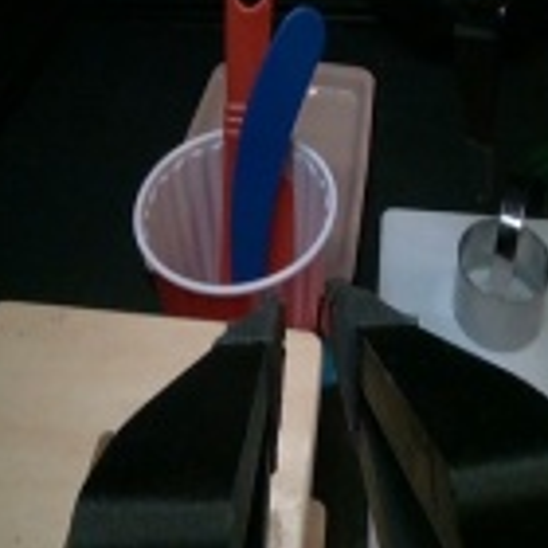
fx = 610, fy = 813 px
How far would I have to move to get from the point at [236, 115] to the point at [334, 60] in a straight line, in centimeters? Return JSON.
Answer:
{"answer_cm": 26.6}
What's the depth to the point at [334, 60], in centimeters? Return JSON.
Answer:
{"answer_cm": 56.3}
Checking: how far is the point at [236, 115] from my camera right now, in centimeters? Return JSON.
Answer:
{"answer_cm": 32.3}
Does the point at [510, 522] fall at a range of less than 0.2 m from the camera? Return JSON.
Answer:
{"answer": true}
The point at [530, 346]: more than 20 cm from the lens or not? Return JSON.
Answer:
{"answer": true}
